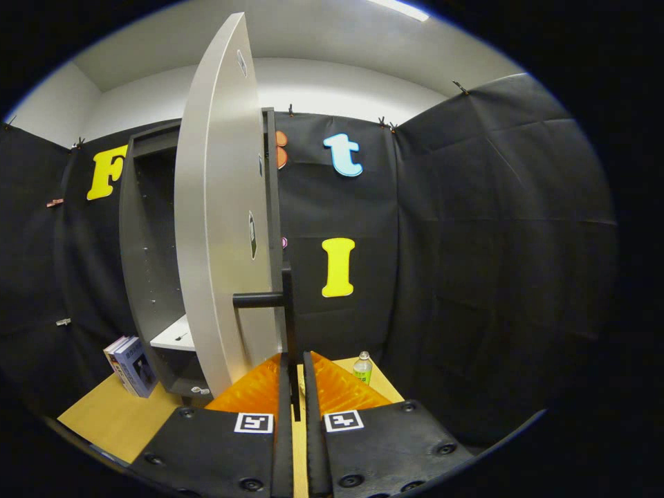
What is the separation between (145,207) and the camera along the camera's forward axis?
43.2 cm

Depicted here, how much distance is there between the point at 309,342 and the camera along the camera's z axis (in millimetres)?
1023

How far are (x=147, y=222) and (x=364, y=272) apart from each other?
3.071ft

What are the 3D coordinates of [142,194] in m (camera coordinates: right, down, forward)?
(-0.472, -0.171, 0.415)

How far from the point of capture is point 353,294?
1.086 metres

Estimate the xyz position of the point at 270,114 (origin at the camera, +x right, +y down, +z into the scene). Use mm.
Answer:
(-117, -341, 401)

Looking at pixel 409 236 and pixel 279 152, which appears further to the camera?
pixel 409 236

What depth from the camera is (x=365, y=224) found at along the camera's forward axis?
1.087 m

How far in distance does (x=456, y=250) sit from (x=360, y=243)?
1.483ft

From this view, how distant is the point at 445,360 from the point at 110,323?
60.88 inches

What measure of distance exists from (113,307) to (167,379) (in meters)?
0.547

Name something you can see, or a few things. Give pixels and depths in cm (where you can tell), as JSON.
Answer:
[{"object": "dark handle", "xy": [268, 299]}, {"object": "grey shoe cabinet", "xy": [150, 228], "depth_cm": 45.8}]

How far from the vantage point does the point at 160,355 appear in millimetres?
404

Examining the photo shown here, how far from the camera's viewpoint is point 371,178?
1.091m

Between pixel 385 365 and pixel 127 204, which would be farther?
pixel 385 365

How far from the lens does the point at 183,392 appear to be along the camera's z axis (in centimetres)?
39.6

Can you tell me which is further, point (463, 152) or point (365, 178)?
point (365, 178)

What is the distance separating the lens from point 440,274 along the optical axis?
93.8 cm
